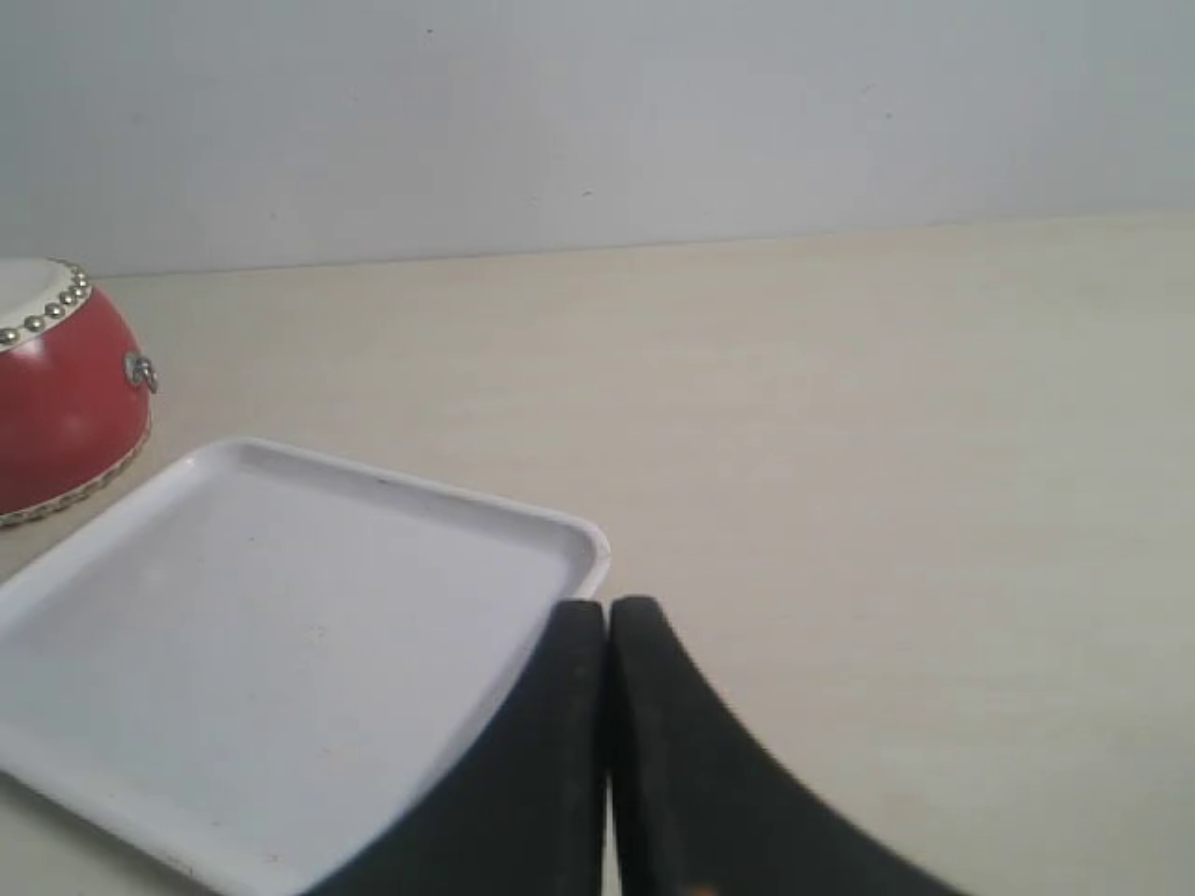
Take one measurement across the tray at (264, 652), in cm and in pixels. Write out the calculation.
Real size ≈ 20.1 cm
Opposite edges: (103, 825), (392, 474)
Size in the image = √((392 - 103)² + (825 - 474)²) = 455 px
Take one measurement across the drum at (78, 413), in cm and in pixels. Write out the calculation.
Real size ≈ 12.2 cm
Opposite edges: (78, 267), (78, 499)
Size in the image = 499 - 267 = 232 px
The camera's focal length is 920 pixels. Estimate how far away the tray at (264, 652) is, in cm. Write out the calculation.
Depth = focal length × real size / size in the image = 920 × 20.1 / 455 = 40.6 cm
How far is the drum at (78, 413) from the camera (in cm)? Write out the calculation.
Depth = focal length × real size / size in the image = 920 × 12.2 / 232 = 48.4 cm
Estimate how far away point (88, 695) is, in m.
0.369
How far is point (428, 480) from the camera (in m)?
0.470
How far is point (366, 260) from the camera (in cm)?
72.9
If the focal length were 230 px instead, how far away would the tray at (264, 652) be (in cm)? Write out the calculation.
Depth = focal length × real size / size in the image = 230 × 20.1 / 455 = 10.2 cm
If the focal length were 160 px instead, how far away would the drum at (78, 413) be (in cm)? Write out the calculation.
Depth = focal length × real size / size in the image = 160 × 12.2 / 232 = 8.4 cm
